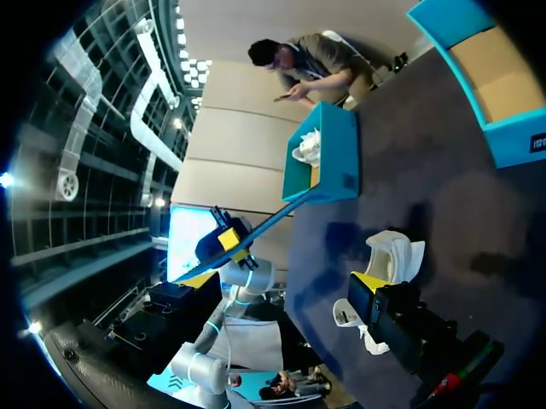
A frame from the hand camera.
- how far away is pixel column 316, row 126 from the camera in this shot
Give it in meters. No need to be exact. Leave out the unit.
= 0.64
- Please give distance of pixel column 209, row 85 from pixel column 404, row 106. Give it in meters. No need to be exact. Leave out the unit.
= 2.66
- For this image, determine the depth of pixel column 404, row 106. Give it in meters. No need to be exact. Leave out the unit.
= 0.33
- Distance from pixel column 316, row 126 to pixel column 282, row 153, in meters? No need to be exact. Leave out the unit.
= 1.85
- Between pixel column 155, row 106 and pixel column 366, row 155, what's the distance, in meters? No need to be exact. Leave out the unit.
= 6.30
- Is pixel column 155, row 106 or pixel column 322, row 300 the nearer one?
= pixel column 322, row 300
- From the camera, how far is pixel column 366, row 155, in meters? No need to be exact. Leave out the unit.
= 0.49
- Please tell me the depth of pixel column 209, row 85 as seen from the camera. Give it in meters. No need to be exact. Leave out the unit.
= 1.98
